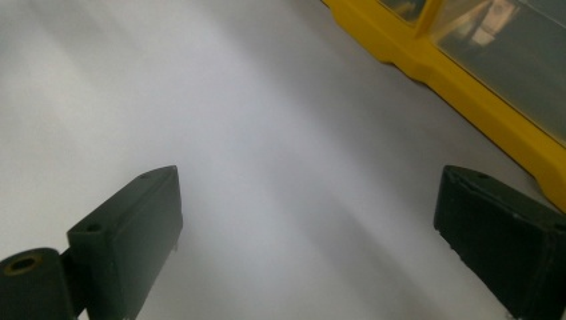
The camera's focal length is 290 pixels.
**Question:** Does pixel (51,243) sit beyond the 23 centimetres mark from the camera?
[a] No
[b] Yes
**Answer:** [a] No

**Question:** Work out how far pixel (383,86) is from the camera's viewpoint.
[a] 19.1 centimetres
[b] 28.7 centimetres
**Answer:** [a] 19.1 centimetres

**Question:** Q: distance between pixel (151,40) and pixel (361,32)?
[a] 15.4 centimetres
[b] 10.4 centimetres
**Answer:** [a] 15.4 centimetres

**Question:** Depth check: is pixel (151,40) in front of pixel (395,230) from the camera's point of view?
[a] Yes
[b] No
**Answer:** [b] No

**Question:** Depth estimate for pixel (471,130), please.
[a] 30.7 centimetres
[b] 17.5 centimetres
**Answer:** [b] 17.5 centimetres

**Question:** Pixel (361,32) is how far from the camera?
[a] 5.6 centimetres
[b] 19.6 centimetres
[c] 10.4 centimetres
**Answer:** [b] 19.6 centimetres

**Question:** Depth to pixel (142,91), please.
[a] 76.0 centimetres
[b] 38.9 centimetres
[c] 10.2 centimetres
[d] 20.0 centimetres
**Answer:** [d] 20.0 centimetres

